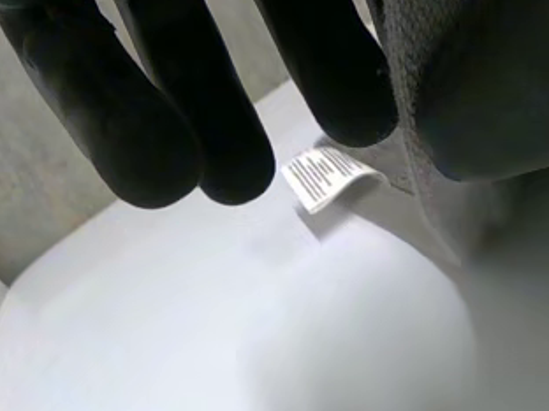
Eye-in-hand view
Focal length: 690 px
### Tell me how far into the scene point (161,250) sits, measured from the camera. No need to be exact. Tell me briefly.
Point (161,250) has a depth from the camera of 19 in.

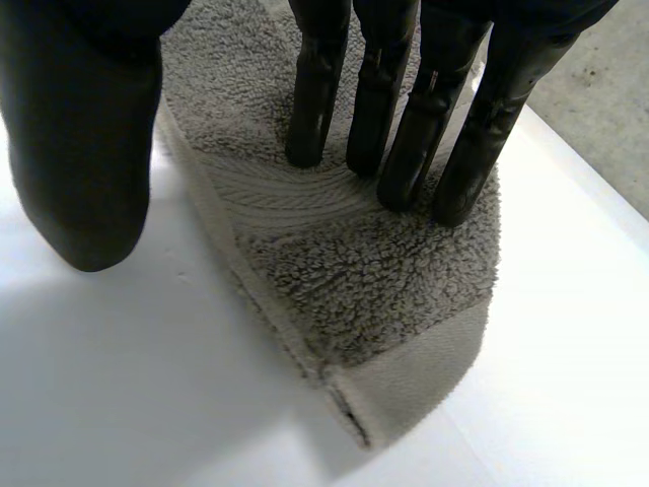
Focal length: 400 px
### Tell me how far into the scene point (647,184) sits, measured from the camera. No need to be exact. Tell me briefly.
Point (647,184) has a depth from the camera of 20 in.

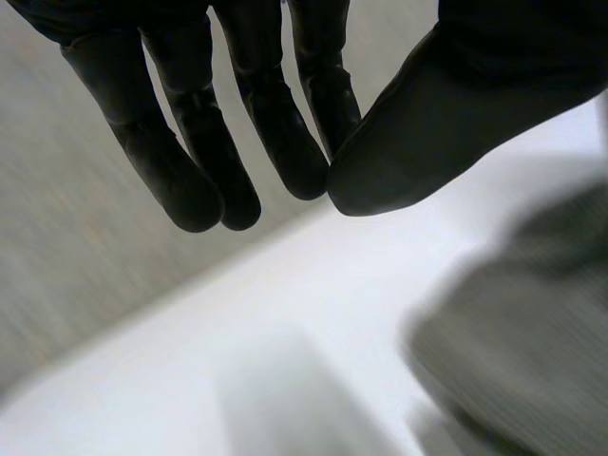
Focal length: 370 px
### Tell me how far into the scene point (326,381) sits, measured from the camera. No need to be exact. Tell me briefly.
Point (326,381) has a depth from the camera of 13 in.

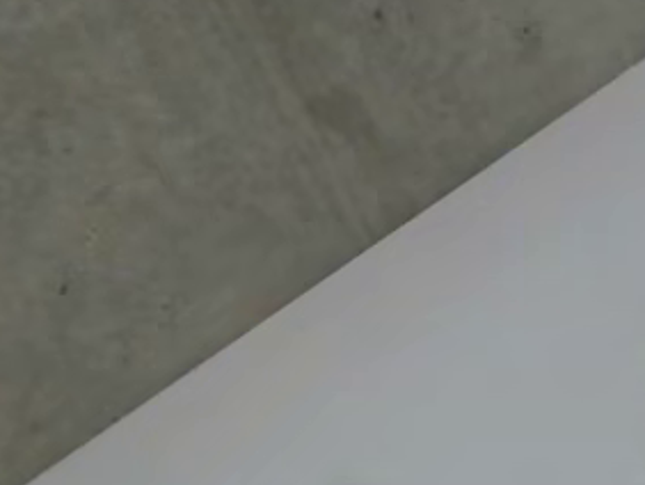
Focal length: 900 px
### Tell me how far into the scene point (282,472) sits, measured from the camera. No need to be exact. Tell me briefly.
Point (282,472) has a depth from the camera of 18 in.

